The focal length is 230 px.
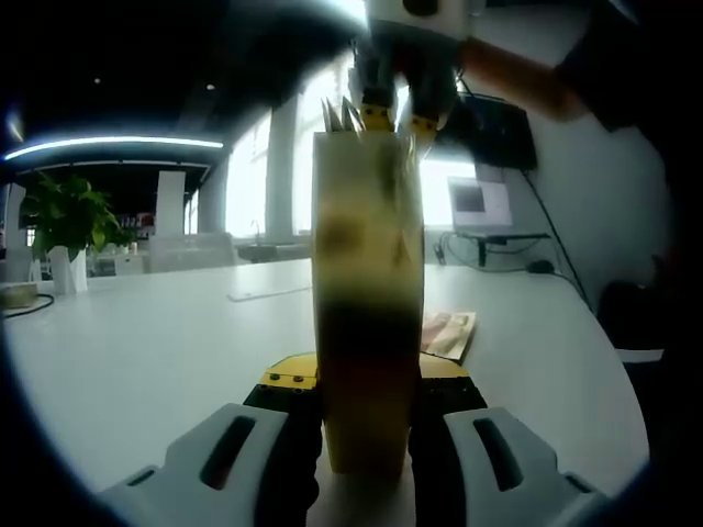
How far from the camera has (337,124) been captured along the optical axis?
0.077 meters

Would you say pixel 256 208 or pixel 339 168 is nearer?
pixel 339 168

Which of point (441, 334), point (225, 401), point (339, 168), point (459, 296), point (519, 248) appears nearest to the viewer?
point (339, 168)

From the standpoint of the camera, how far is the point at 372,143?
75 mm

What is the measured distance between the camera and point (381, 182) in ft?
0.248

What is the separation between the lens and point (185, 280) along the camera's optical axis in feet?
1.838

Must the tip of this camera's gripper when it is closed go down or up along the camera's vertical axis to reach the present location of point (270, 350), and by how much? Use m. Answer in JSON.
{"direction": "down", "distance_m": 0.049}

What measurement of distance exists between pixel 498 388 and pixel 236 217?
12.650ft

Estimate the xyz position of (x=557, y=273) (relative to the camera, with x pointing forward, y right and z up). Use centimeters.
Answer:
(50.1, 59.7, -4.9)

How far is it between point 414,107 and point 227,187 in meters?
4.427

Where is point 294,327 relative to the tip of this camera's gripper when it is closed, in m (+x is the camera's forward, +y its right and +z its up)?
(0.167, -0.082, -0.043)

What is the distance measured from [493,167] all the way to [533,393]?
120.8 centimetres

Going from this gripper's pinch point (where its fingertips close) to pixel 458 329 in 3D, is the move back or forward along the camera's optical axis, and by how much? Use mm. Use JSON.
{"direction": "forward", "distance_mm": 124}

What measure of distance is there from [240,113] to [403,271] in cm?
426.2

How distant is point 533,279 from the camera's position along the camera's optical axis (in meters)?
0.513

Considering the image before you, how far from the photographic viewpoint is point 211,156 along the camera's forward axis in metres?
3.961

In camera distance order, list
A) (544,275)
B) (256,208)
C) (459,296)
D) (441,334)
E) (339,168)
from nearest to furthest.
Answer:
(339,168), (441,334), (459,296), (544,275), (256,208)

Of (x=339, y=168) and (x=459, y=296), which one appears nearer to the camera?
(x=339, y=168)

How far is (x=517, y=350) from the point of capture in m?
0.188

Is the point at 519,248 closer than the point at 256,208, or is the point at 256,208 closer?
the point at 519,248

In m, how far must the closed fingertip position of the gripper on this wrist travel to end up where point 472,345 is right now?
0.167

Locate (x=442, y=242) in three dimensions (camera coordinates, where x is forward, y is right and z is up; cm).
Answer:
(104.8, 39.7, 7.4)

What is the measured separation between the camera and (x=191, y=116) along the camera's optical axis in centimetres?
252.2

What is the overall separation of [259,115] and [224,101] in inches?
27.26

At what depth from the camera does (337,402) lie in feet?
0.251

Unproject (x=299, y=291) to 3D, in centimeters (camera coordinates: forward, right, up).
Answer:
(50.1, -13.1, -7.5)

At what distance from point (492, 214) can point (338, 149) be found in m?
1.194
